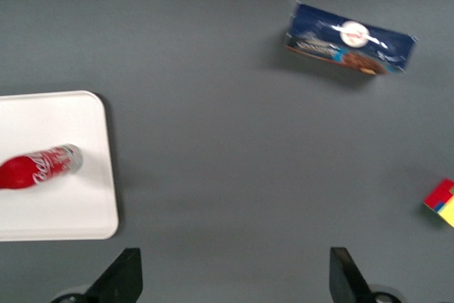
From the end effector fingertips to the bottle seen at (28, 170) it is 17 inches.
